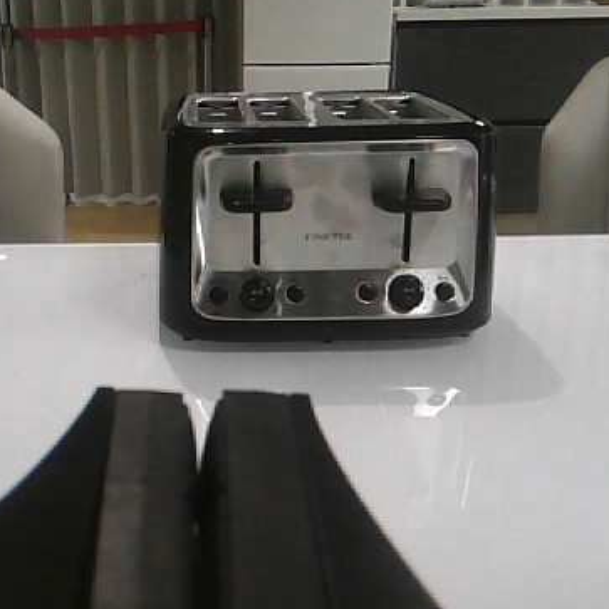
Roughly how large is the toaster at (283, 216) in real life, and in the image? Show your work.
Real span ≈ 25.5 cm
Edge pixels: (161, 216), (494, 216)
Span in the image = 494 − 161 = 333 px
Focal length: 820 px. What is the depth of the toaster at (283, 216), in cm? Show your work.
Depth = focal length × real span ÷ span in the image = 820 × 25.5 ÷ 333 = 62.8 cm
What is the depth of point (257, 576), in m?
0.08
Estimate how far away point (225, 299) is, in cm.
63.8
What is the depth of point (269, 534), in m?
0.08
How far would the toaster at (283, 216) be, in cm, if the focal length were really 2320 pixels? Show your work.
Depth = focal length × real span ÷ span in the image = 2320 × 25.5 ÷ 333 = 177.7 cm
